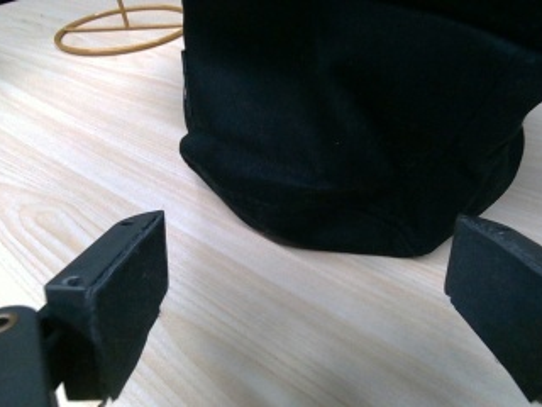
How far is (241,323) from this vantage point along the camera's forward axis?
15.1cm

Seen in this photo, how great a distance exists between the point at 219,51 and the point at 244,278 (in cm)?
9.8

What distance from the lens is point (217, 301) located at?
160 millimetres

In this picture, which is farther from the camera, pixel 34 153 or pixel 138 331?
pixel 34 153

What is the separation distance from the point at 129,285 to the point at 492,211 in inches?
7.16

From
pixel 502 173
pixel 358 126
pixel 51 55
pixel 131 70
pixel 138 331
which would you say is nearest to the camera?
pixel 138 331

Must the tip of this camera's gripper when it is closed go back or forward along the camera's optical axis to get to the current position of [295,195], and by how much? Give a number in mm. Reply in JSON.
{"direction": "forward", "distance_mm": 46}

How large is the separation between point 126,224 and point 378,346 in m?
0.104

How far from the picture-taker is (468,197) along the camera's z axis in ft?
0.489

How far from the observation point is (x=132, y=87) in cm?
32.0

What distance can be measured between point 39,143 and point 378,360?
0.860ft

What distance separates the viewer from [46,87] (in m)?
0.332

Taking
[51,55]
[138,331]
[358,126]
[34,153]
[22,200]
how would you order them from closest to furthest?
[138,331], [358,126], [22,200], [34,153], [51,55]

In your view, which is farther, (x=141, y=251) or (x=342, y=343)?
(x=342, y=343)

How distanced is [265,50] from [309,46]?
18 mm

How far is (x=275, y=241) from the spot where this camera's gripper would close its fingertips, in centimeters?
7.1

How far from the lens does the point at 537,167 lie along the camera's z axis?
0.210 meters

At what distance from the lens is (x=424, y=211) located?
15.5cm

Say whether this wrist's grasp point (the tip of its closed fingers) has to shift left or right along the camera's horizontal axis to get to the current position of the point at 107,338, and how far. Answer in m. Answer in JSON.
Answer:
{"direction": "left", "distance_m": 0.039}

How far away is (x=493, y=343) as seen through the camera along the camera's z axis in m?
0.081

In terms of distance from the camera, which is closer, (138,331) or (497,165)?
(138,331)

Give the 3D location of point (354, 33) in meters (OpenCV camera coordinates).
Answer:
(0.027, -0.055, 0.118)

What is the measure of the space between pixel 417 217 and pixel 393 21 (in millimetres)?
81

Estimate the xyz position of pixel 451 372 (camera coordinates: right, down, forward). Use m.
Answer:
(0.065, 0.061, 0.132)

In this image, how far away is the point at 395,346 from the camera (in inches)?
5.51

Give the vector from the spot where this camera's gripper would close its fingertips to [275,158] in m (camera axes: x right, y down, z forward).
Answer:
(-0.007, -0.026, 0.047)

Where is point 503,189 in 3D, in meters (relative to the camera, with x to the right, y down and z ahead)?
(0.115, -0.007, 0.181)
